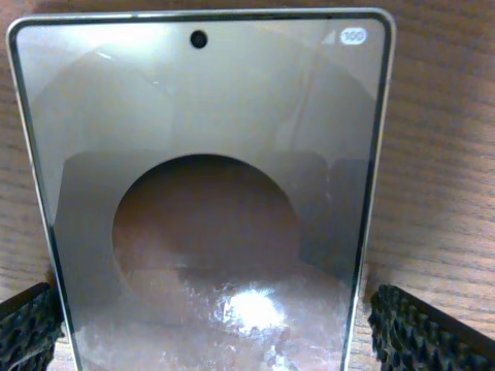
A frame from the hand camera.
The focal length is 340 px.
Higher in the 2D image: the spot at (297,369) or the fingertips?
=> the fingertips
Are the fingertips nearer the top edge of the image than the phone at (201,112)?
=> no
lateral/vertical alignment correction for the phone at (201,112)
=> 0.1 inches to the left, then 2.1 inches up
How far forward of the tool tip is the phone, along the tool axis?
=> about 0.3 inches
